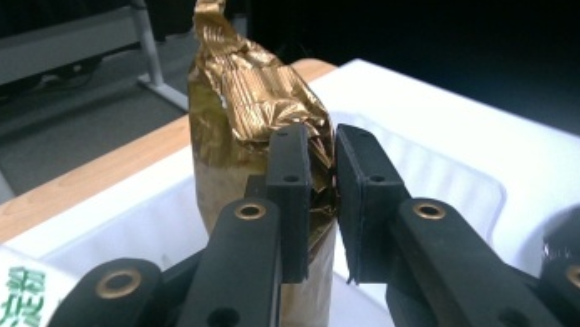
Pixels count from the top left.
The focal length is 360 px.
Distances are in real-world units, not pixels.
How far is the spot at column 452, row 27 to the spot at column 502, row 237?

720 mm

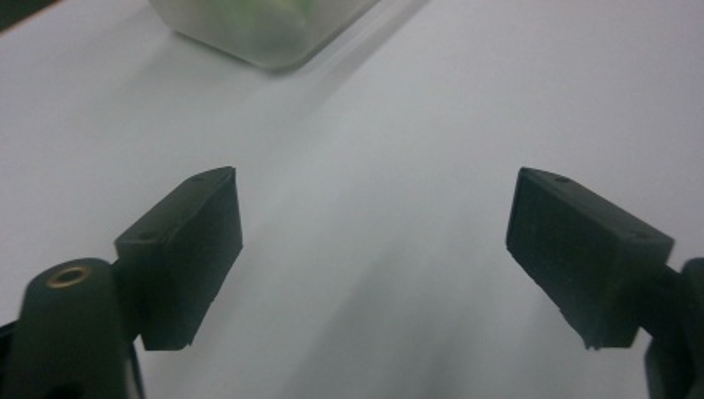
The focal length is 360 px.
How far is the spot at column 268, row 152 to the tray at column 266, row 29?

70 mm

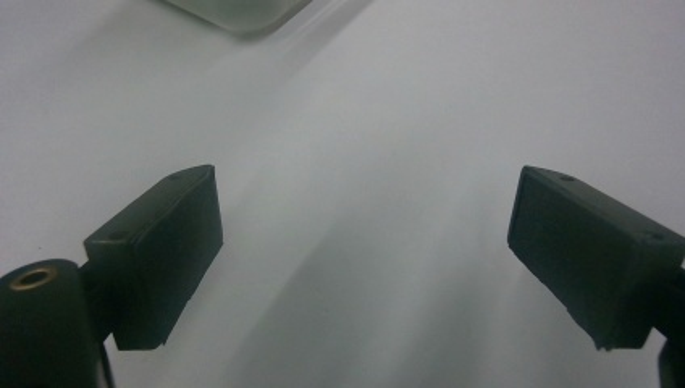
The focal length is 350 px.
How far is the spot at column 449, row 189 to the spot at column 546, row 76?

78 mm

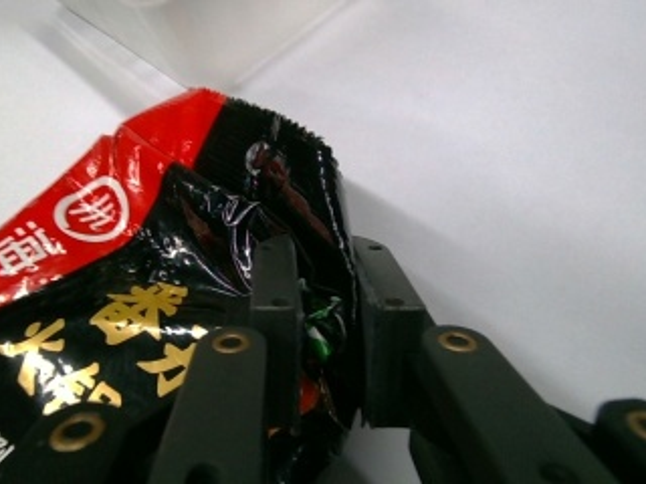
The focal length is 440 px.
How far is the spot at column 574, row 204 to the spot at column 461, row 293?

45 mm

